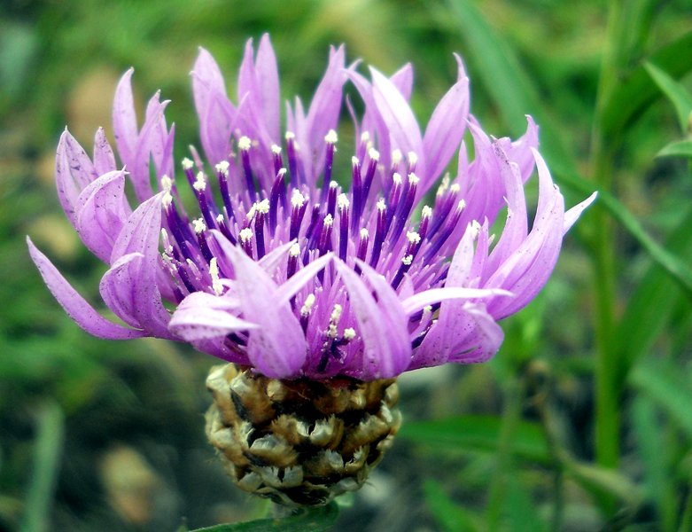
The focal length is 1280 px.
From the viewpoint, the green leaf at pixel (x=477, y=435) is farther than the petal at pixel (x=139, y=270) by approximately 3.4 centimeters.
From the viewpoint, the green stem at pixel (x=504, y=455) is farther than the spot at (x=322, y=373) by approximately 2.3 centimeters.
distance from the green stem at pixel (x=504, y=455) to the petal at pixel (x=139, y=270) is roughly 4.6 centimeters
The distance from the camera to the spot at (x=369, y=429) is 11.0 centimeters.
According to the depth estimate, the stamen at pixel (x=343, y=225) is 11.6 centimeters from the camera.
